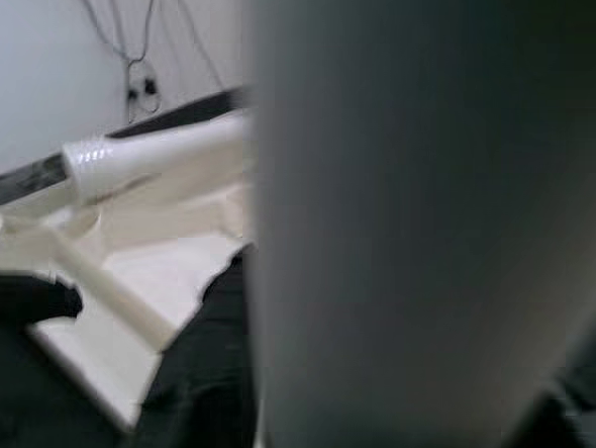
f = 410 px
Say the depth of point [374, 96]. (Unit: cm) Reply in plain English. Point [374, 96] lies at roughly 4.8 centimetres from the camera.
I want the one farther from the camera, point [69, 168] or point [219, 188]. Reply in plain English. Between point [69, 168] and point [219, 188], the one lying at greater depth is point [219, 188].
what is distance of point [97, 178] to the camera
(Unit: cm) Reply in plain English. The depth of point [97, 178] is 34.1 centimetres.
